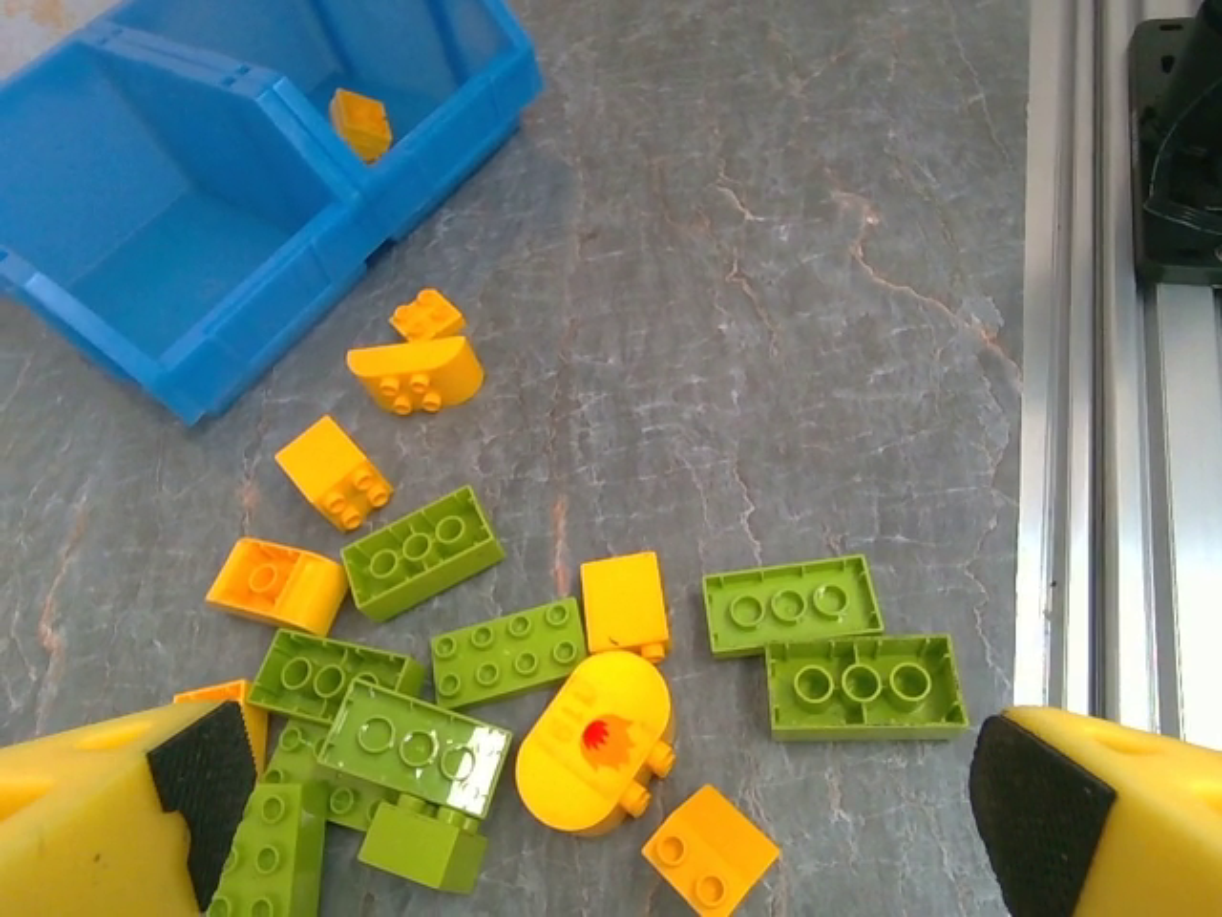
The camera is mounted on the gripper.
Q1. Suppose the camera faces due south. Is the lime green brick seen at (516, 654) on the west or east side of the bigger green brick seen at (816, 600)?
(1) east (2) west
A1. 1

Q2. If the lime green brick seen at (516, 654) were nudged slightly leftward in the image, would it get farther sideways from the bigger green brick seen at (816, 600)?
(1) no (2) yes
A2. 2

